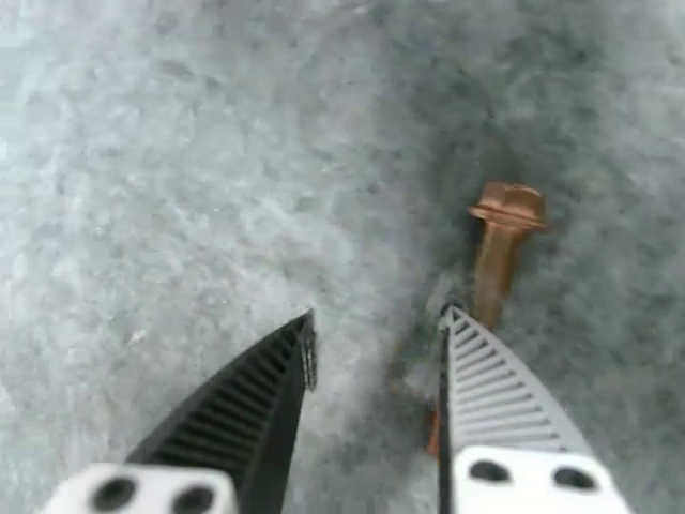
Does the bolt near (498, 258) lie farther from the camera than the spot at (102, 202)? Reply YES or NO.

NO

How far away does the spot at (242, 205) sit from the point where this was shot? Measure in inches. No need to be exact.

About 6in.

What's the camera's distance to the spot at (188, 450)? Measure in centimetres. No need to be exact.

Its depth is about 8cm.

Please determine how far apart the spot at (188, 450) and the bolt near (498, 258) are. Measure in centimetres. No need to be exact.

Roughly 9cm.

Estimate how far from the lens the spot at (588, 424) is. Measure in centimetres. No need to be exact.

That's 13cm.

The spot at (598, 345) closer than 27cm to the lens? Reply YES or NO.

YES

